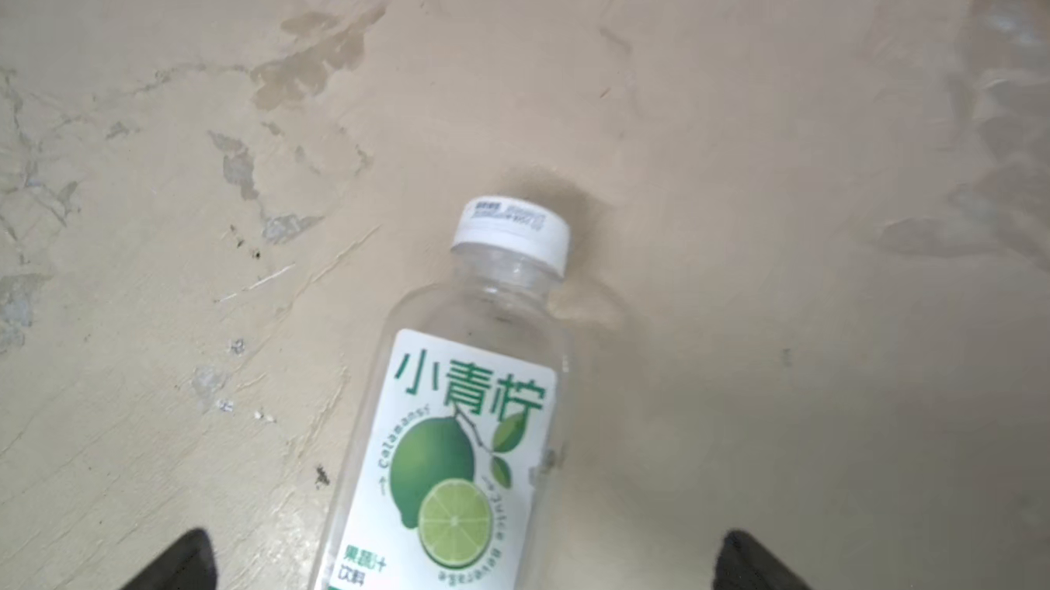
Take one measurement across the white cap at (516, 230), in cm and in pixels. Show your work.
Actual size ≈ 3.7 cm
Opposite edges: (462, 215), (568, 246)
Apparent size = √((568 − 462)² + (246 − 215)²) = 110 px
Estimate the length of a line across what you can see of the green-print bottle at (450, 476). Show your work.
Actual size ≈ 6.1 cm
Opposite edges: (346, 453), (544, 498)
Apparent size = √((544 − 346)² + (498 − 453)²) = 203 px
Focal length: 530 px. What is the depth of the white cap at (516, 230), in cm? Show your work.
Distance from the camera = focal length × actual size ÷ apparent size = 530 × 3.7 ÷ 110 = 17.8 cm
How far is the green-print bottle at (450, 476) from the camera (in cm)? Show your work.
Distance from the camera = focal length × actual size ÷ apparent size = 530 × 6.1 ÷ 203 = 15.9 cm
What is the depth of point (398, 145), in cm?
23.0
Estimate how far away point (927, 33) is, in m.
0.20
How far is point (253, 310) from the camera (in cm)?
22.4
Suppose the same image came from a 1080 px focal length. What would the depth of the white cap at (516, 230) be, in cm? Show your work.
Distance from the camera = focal length × actual size ÷ apparent size = 1080 × 3.7 ÷ 110 = 36.3 cm
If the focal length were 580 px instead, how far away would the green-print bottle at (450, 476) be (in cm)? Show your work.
Distance from the camera = focal length × actual size ÷ apparent size = 580 × 6.1 ÷ 203 = 17.4 cm
